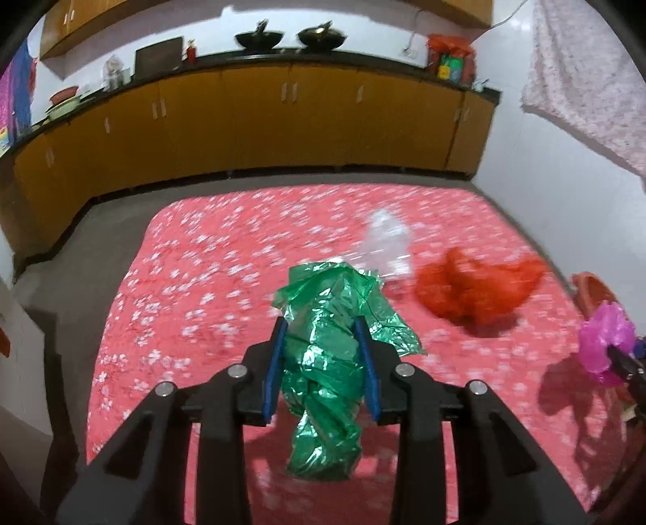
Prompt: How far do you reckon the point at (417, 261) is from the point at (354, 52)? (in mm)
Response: 1921 millimetres

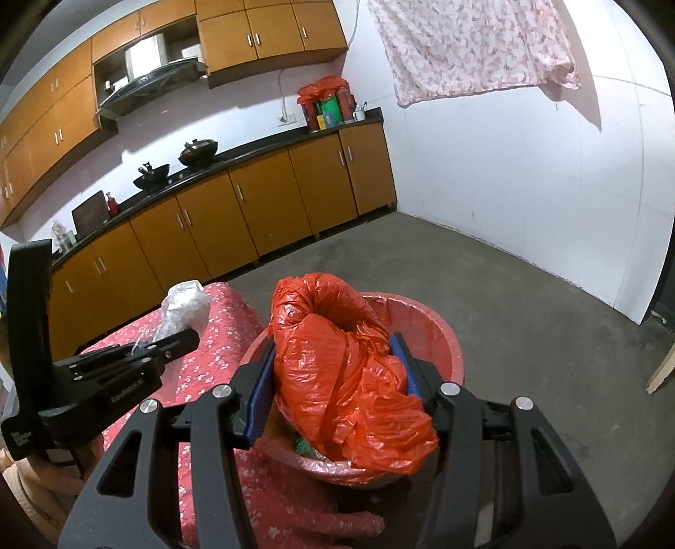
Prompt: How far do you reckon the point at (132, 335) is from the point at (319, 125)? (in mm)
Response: 1922 millimetres

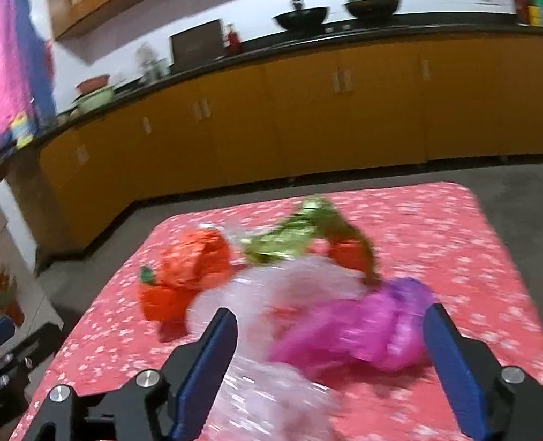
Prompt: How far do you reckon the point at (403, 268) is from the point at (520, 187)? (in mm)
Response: 1351 millimetres

